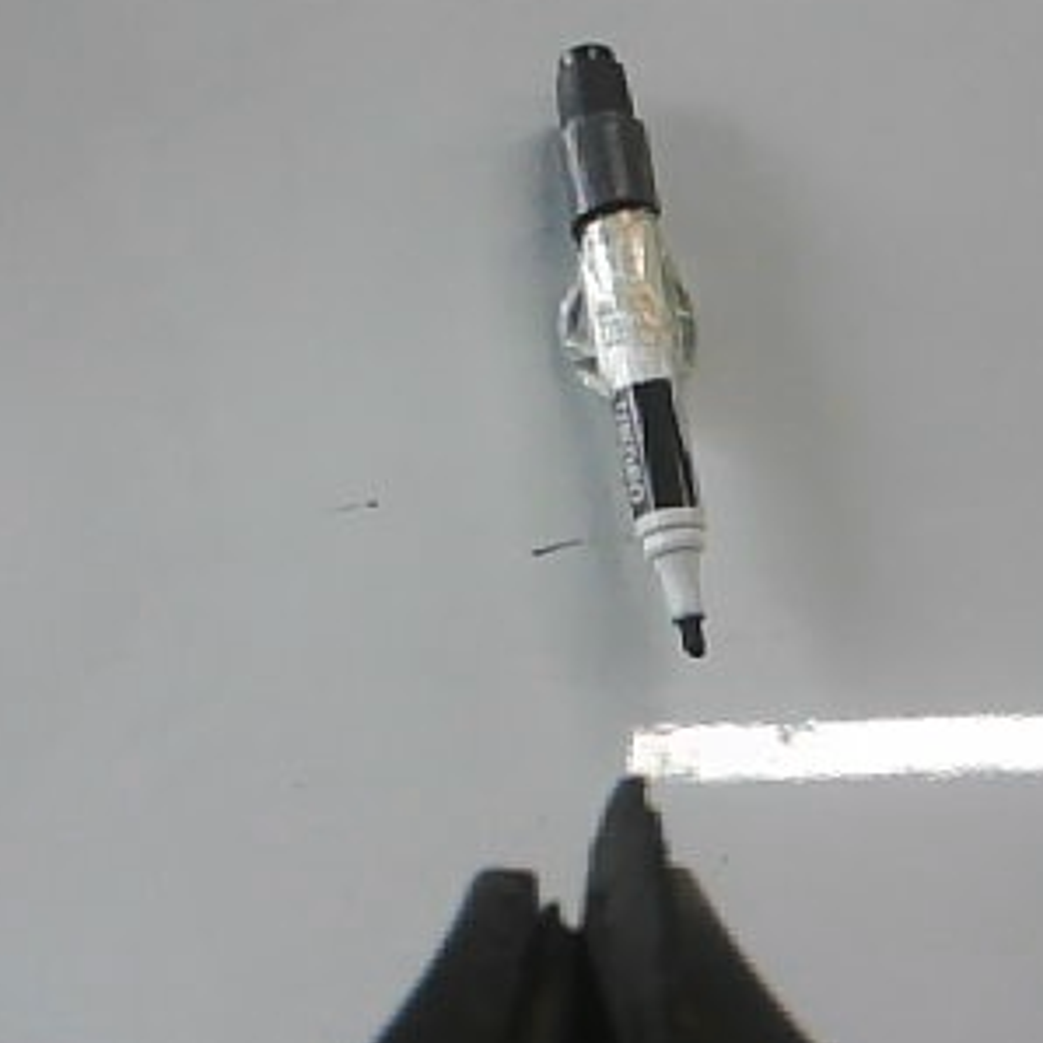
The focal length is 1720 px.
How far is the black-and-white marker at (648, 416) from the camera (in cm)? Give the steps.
Physical size ≈ 13.1 cm
Opposite edges: (560, 61), (706, 645)
Size in pixels = √((706 − 560)² + (645 − 61)²) = 602 px
Depth = focal length × physical size / size in pixels = 1720 × 13.1 / 602 = 37.4 cm
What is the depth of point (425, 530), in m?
0.375
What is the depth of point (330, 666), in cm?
36.9
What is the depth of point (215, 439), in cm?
37.8
